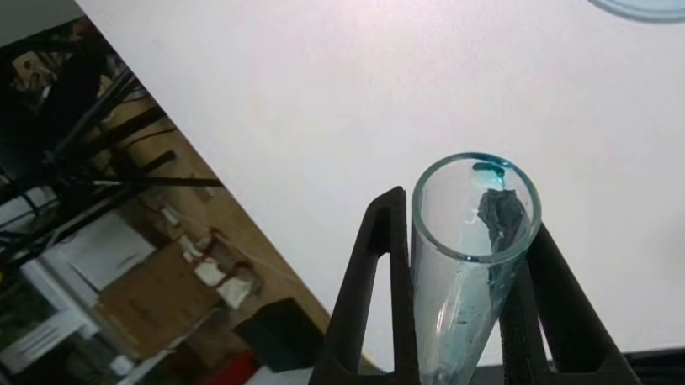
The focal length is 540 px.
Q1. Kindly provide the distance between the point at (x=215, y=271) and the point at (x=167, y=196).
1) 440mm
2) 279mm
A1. 1

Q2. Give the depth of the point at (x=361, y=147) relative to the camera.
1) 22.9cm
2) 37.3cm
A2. 2

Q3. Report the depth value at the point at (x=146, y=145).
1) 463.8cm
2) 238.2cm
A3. 2

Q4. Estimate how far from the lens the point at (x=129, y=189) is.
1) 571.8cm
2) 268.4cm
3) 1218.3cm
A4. 2

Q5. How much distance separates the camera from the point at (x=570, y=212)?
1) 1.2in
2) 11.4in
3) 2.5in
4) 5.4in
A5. 2

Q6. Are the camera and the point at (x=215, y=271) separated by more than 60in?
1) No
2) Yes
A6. 2

